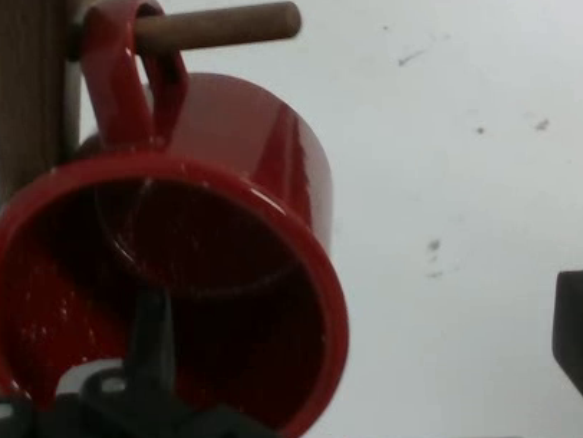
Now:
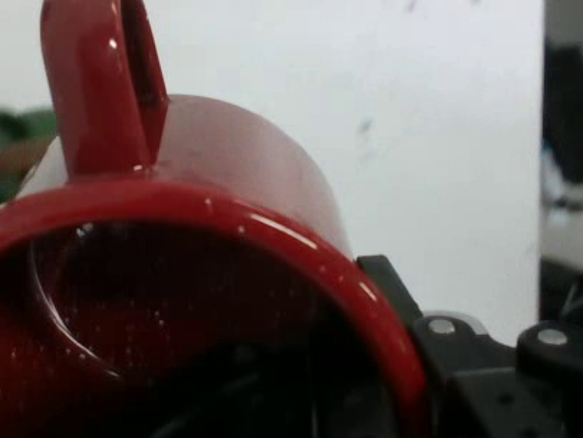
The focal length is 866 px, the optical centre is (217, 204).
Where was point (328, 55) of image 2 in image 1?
[401, 171]
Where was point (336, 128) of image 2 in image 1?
[408, 242]
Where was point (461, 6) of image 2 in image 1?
[526, 134]
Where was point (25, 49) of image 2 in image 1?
hidden
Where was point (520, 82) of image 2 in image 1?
[580, 212]
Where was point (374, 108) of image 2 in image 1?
[443, 225]
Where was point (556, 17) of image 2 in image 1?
hidden
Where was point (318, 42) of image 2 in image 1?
[392, 158]
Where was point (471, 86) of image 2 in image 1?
[535, 212]
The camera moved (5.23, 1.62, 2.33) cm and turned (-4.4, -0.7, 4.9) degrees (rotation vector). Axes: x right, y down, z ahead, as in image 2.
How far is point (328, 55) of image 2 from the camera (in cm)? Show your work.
Match in image 1: (401, 171)
Lens distortion: small
Without the rotation = (401, 171) rotated by (4.4, 0.7, -4.9) degrees = (407, 88)
Parallax in x = 407 - 328 = 79 px
Pixels from centre = 407 - 217 = 190 px
Depth = (focal length · move right - pixels from centre · move ahead) / parallax = (866 · 5.23 - 190 · 2.33) / 79 = (4529.18 - 442.7) / 79 = 4086.48 / 79 = 51.7 cm
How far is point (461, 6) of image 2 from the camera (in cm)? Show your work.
Match in image 1: (526, 134)
Lens distortion: small
Without the rotation = (526, 134) rotated by (4.4, 0.7, -4.9) degrees = (531, 39)
Parallax in x = 531 - 461 = 70 px
Pixels from centre = 531 - 217 = 314 px
Depth = (focal length · move right - pixels from centre · move ahead) / parallax = (866 · 5.23 - 314 · 2.33) / 70 = (4529.18 - 731.62) / 70 = 3797.56 / 70 = 54.3 cm
